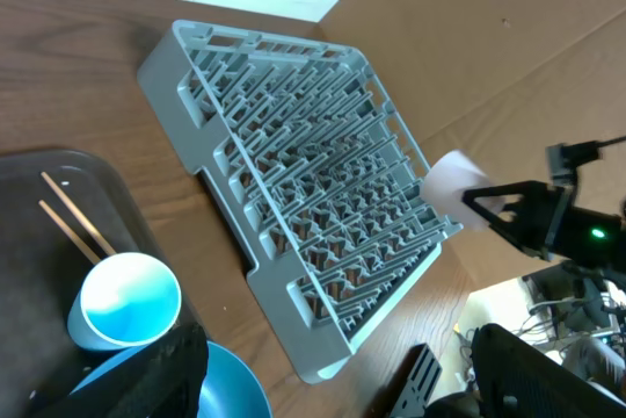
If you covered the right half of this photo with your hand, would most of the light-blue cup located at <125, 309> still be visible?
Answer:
Yes
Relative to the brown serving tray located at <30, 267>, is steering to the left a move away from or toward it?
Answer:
Toward
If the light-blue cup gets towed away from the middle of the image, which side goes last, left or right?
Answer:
Right
